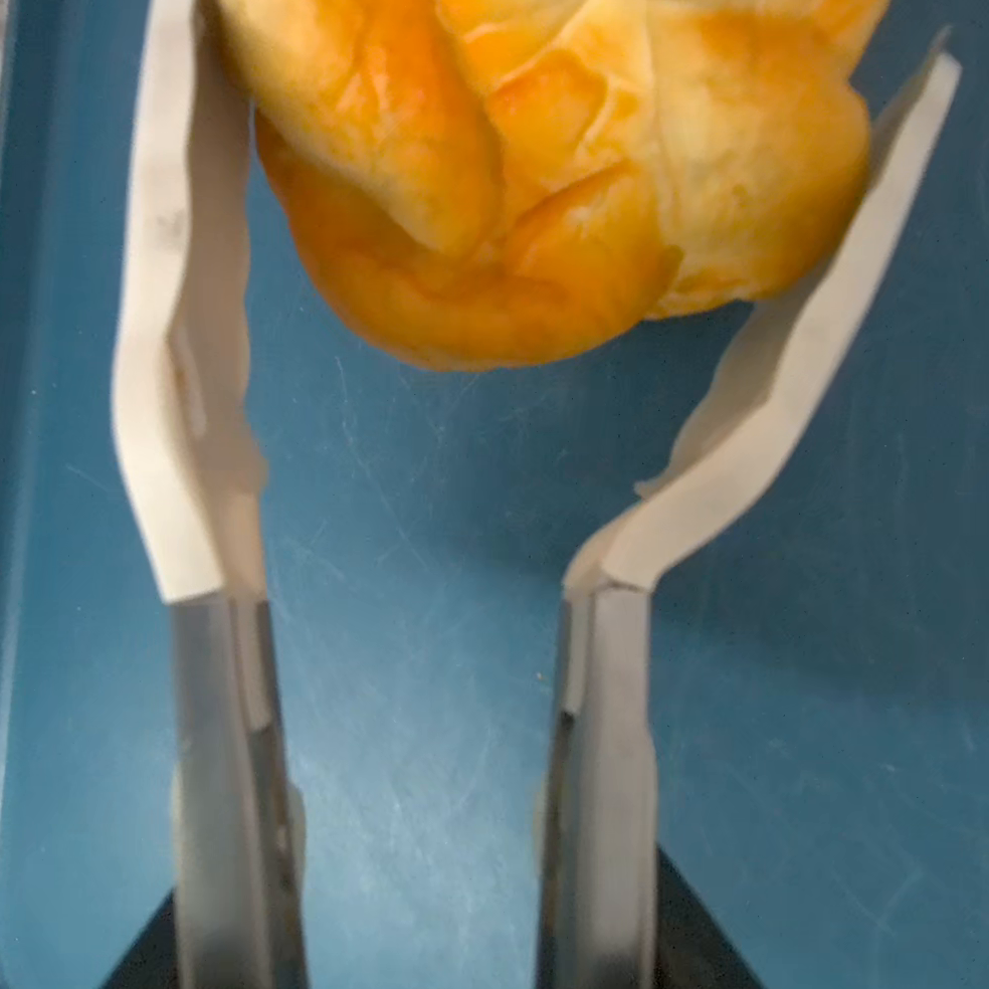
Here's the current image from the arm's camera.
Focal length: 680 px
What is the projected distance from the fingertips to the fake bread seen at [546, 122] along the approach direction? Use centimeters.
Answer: approx. 3 cm
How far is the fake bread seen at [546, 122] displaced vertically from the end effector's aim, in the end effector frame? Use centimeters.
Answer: up 8 cm
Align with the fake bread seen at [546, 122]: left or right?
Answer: right
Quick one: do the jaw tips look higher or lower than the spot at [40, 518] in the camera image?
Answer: lower
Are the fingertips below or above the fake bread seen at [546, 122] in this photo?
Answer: below
